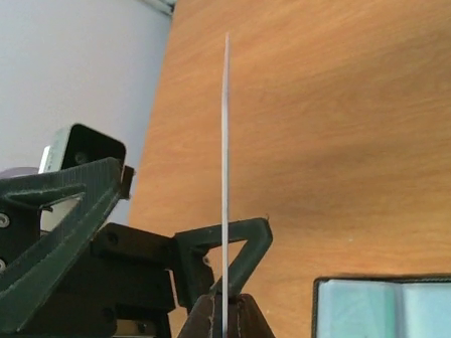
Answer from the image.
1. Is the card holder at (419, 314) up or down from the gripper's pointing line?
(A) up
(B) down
B
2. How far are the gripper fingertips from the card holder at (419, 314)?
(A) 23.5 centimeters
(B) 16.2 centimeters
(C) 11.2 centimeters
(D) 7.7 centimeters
A
